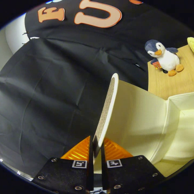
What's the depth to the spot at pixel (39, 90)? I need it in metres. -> Its depth is about 0.612 m.
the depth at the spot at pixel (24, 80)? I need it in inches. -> It's roughly 23.1 in from the lens.
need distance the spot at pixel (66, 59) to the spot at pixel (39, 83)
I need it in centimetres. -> 33.9 cm
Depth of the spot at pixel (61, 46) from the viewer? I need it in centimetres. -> Somewhere near 66.7 cm.
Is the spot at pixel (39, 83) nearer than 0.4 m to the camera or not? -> No
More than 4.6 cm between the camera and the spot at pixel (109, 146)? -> Yes
